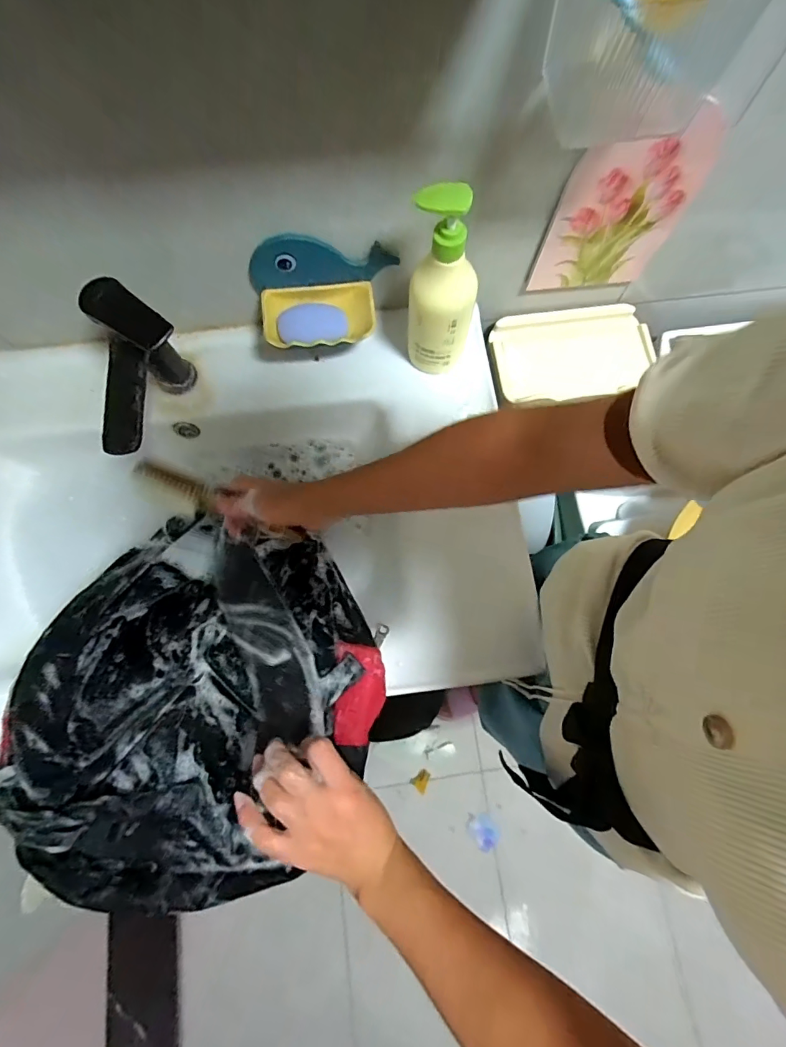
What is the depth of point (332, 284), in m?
0.444
